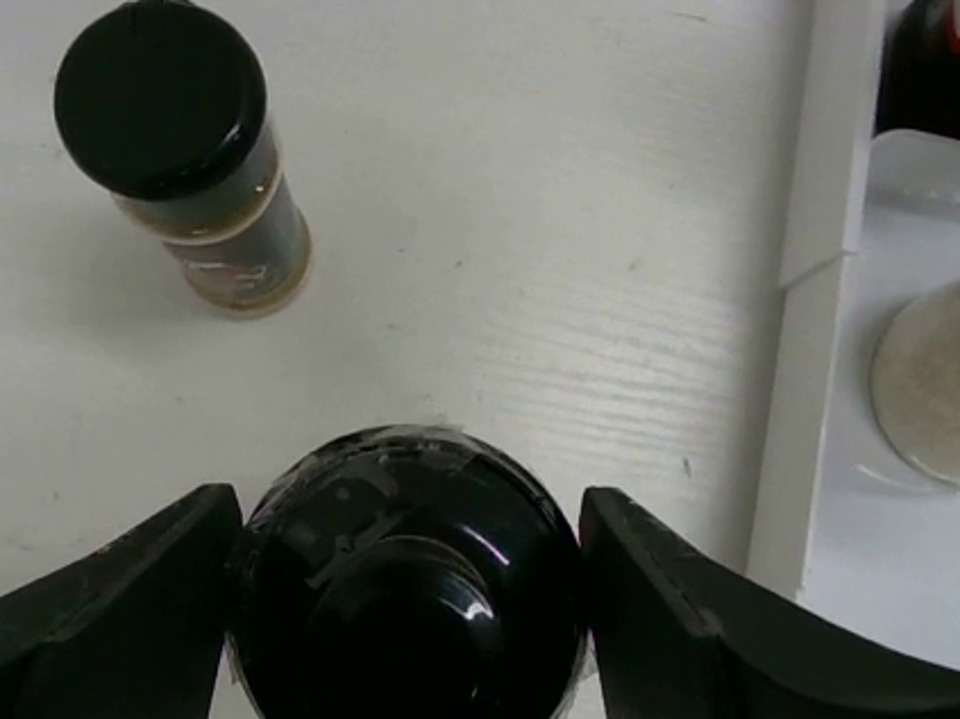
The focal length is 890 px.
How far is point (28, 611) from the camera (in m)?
0.09
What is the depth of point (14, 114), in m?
0.28
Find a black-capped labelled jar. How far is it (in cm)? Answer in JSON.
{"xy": [164, 123], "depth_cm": 16.9}
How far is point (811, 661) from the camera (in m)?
0.07
